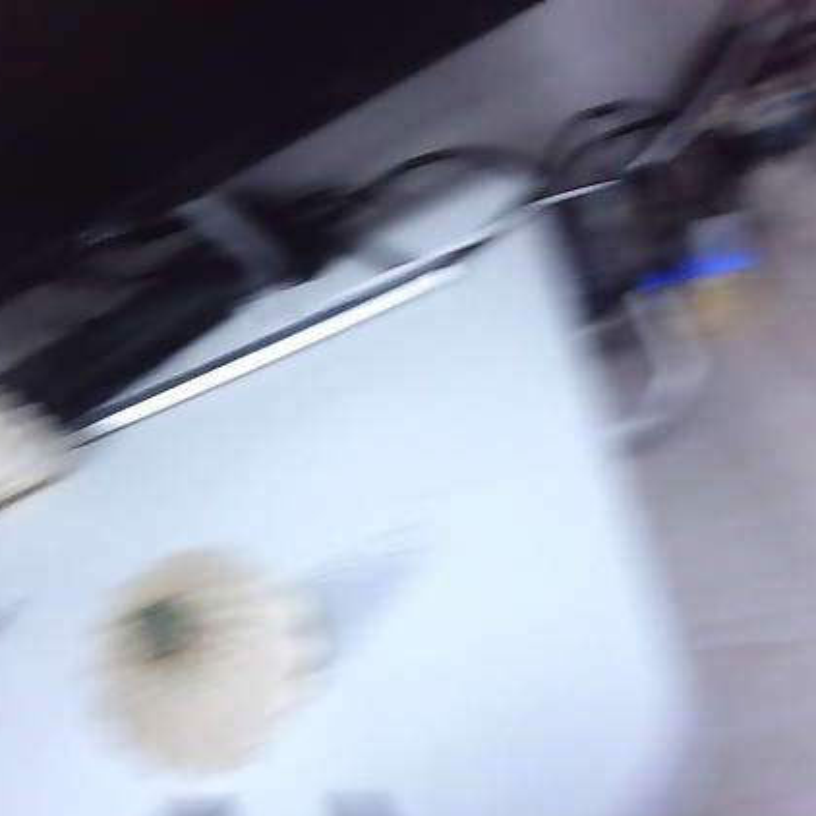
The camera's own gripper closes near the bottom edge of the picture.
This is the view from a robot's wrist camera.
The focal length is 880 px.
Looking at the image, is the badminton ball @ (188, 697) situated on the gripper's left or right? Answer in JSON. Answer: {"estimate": "left"}
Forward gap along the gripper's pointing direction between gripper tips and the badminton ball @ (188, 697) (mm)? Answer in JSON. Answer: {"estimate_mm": 139}
